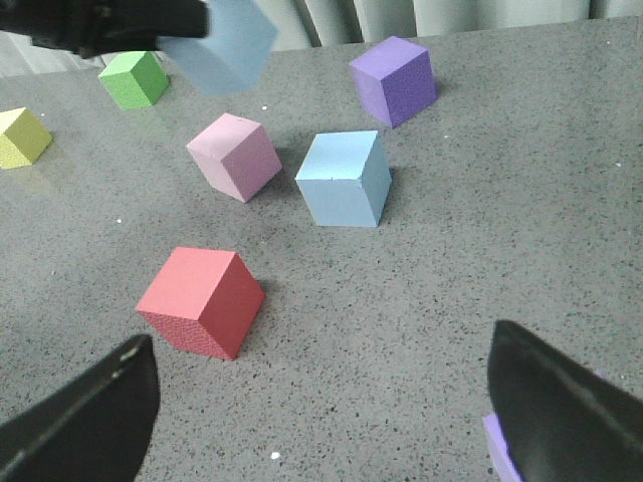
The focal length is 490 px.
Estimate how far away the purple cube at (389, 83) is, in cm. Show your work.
Physical span: about 8.4 cm
Edges: (360, 101), (429, 60)
Apparent span = sqrt((429 - 360)^2 + (101 - 60)^2) = 80 px
Depth = focal length * physical span / apparent span = 490 * 8.4 / 80 = 51.5 cm
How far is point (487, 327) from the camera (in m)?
0.339
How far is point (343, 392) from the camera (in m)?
0.340
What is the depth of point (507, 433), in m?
0.107
